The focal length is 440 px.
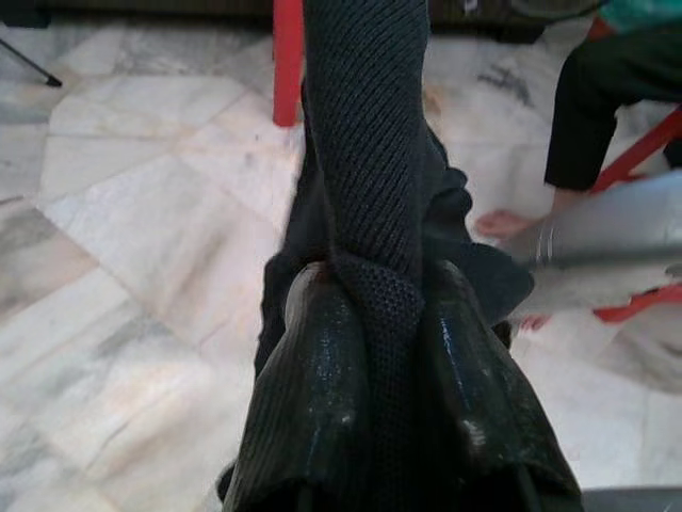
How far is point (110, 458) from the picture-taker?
741 millimetres

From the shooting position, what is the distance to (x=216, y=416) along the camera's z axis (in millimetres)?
785

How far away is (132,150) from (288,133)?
1.274 ft

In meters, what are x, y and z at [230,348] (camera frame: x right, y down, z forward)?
(-0.225, 0.183, 0.848)

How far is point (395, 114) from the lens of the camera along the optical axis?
7.5 cm

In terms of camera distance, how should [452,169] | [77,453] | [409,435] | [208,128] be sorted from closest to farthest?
[409,435] → [452,169] → [77,453] → [208,128]

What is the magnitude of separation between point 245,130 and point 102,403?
71.0 centimetres

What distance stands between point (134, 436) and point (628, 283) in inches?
31.08

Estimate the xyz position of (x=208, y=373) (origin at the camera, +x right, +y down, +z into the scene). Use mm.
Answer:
(-261, 226, 821)

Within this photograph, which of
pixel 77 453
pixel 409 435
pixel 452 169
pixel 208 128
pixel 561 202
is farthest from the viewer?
pixel 208 128

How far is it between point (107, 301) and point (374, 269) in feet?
3.124

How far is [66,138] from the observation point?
1.073 meters

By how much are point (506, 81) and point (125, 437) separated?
1363mm

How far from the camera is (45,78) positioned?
1159 mm

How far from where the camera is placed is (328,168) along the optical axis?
7.6 cm

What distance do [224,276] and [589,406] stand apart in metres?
0.796

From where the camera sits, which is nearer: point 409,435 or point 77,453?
point 409,435

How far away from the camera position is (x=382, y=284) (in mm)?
68

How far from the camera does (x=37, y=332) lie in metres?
0.841

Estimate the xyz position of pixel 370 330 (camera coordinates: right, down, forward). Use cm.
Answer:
(0.4, 1.2, 6.7)

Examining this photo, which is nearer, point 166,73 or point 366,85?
point 366,85

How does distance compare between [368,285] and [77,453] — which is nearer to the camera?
[368,285]

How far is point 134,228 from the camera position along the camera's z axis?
963mm
